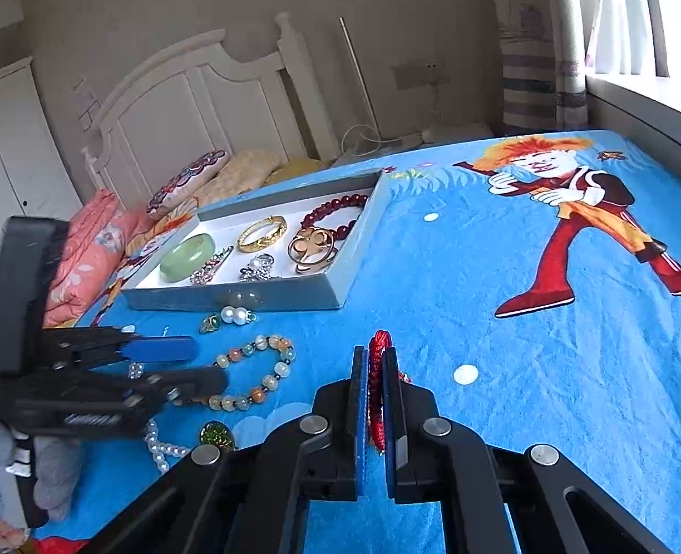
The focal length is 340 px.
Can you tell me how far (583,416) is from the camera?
0.12m

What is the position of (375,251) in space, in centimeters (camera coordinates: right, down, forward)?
(2.9, -2.1, 28.5)

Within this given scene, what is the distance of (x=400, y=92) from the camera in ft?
3.34

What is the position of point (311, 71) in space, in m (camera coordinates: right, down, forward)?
(-0.115, -0.697, 1.020)

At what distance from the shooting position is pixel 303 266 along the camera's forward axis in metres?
0.30

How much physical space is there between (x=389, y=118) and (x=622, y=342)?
3.654 feet

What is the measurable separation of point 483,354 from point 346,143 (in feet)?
3.64

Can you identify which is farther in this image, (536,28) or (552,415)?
(536,28)

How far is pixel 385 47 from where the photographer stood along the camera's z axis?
0.93 meters

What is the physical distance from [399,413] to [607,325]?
5.69 inches

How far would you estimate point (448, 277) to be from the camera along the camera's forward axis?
22.7 centimetres

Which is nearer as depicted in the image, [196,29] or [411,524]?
[411,524]

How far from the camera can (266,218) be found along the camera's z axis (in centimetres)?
42.5

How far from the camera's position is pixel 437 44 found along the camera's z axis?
2.876ft

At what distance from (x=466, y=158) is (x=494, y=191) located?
0.11 metres

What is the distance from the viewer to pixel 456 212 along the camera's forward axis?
0.947 feet

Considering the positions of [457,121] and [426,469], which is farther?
[457,121]
